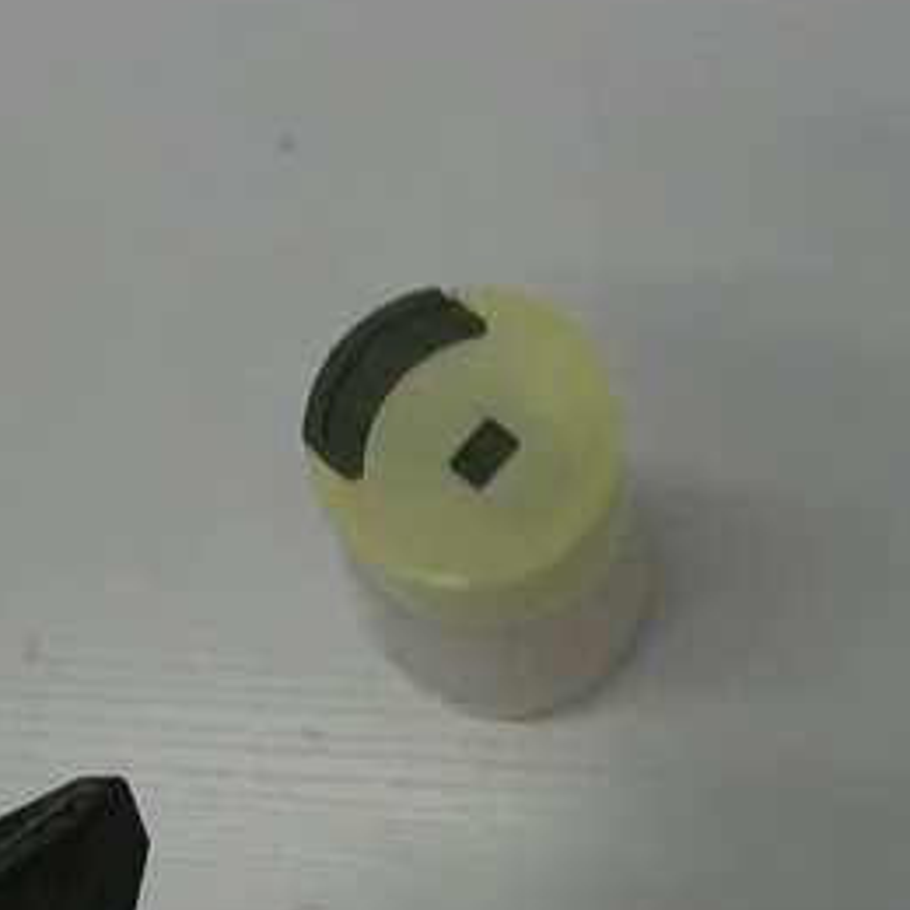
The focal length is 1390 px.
1. width of the yellow-green cap? [meters] Format: JSON
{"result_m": 0.045}
